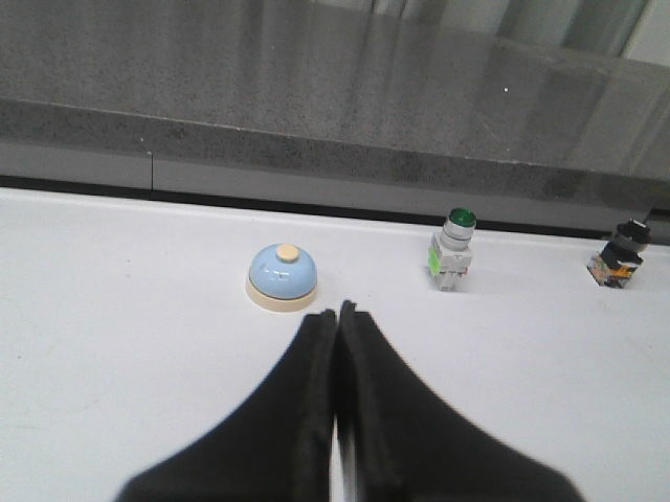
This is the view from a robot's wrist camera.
Work out which of the surface at (x=646, y=185) and the surface at (x=389, y=415) is closer to the camera. Reply in plain English.

In the depth comparison of the surface at (x=646, y=185) and the surface at (x=389, y=415), the closer one is the surface at (x=389, y=415).

What is the depth value of the surface at (x=532, y=349)? Reply in plain English.

From where the picture was taken, the surface at (x=532, y=349) is about 45.8 centimeters away.

Depth check: which is nearer the camera, the surface at (x=559, y=141) or the surface at (x=31, y=55)? Reply in plain English.

Between the surface at (x=31, y=55) and the surface at (x=559, y=141), the nearer to the camera turns out to be the surface at (x=31, y=55).

Is the gap between the camera and the surface at (x=392, y=227) smaller than 40 centimeters?

no

Could you check if the surface at (x=608, y=154) is closer to the camera than 46 centimeters?

no

how far apart the surface at (x=389, y=415) and the surface at (x=31, y=55)
Reply in plain English.

Measured point to point, the surface at (x=389, y=415) and the surface at (x=31, y=55) are 60.0 centimeters apart.

